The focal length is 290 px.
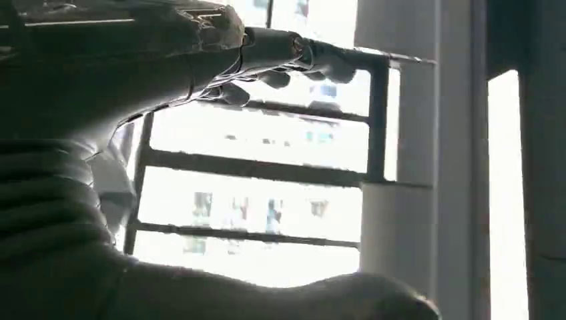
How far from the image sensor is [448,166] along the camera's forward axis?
2071 mm

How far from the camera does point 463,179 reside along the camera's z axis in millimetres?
2069

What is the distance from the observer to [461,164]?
2.07m
